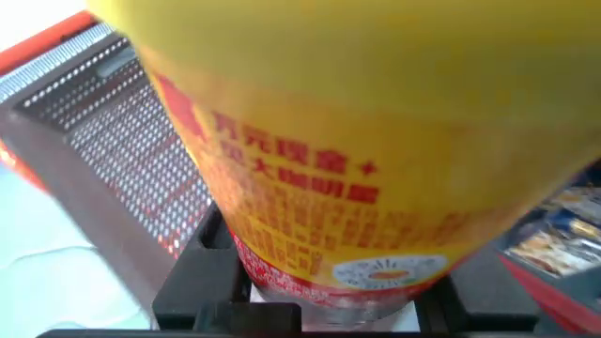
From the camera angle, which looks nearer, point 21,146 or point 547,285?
point 21,146

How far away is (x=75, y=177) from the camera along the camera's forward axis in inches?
16.00

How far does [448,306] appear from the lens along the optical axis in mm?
72

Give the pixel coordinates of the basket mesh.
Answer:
(131,140)

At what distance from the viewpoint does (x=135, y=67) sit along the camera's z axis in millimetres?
476

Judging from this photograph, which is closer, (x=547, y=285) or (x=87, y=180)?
(x=87, y=180)

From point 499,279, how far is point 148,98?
0.528 metres

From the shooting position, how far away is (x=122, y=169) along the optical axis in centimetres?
45.0

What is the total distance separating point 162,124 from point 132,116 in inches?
1.97

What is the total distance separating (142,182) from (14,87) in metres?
0.202

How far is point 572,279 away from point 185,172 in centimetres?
72.5

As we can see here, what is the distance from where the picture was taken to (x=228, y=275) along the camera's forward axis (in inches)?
2.95

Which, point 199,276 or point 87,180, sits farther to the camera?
point 87,180

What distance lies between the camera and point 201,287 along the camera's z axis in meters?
0.072

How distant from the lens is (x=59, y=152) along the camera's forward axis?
42.4cm

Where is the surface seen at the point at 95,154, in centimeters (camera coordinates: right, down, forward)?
(-30.6, -3.0, 45.6)

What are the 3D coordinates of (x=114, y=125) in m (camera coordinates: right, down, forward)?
(-0.287, -0.076, 0.471)

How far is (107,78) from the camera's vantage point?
45.9cm
